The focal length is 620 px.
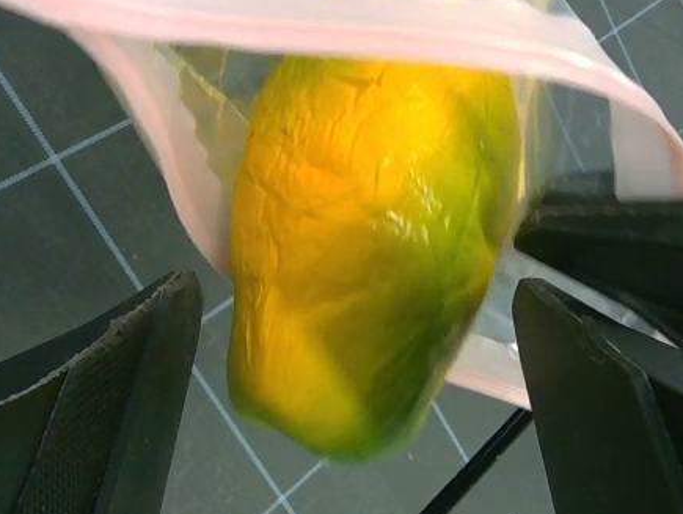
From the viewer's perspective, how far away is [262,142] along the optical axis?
0.416 ft

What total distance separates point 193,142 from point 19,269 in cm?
21.9

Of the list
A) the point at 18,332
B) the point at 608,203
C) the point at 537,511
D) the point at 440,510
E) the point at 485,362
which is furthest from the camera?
the point at 537,511

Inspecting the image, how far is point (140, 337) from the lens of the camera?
0.11 m

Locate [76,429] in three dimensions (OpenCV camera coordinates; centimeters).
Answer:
(-3.6, 2.3, 8.7)

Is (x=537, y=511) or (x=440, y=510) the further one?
(x=537, y=511)

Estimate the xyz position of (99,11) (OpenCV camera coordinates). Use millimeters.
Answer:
(-31, -32, 79)

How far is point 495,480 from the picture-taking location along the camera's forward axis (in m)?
0.41

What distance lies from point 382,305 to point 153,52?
6.1cm

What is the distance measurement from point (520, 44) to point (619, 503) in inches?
2.63

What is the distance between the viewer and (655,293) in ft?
0.37

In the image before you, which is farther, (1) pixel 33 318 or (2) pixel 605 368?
(1) pixel 33 318

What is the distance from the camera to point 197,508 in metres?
0.33

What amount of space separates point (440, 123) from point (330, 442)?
6.6 cm

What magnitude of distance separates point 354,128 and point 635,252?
0.06m

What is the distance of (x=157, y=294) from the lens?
127 millimetres

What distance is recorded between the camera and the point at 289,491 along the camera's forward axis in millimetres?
352

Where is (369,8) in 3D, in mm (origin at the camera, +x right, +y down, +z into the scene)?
(4, -34, 81)

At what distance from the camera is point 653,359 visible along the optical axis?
90 mm

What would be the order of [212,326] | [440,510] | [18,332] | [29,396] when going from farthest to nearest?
[440,510], [212,326], [18,332], [29,396]

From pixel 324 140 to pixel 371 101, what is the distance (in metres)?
0.01

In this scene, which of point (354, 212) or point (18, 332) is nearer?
point (354, 212)

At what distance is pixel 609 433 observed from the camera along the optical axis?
0.09 metres
